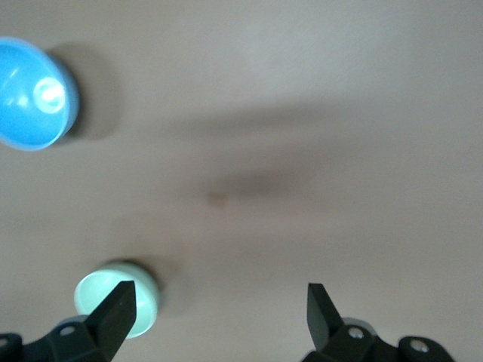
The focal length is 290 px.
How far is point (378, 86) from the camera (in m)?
0.37
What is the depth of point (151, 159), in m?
0.44
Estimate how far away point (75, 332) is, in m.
0.10
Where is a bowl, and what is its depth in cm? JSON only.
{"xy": [39, 93], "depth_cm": 41.1}
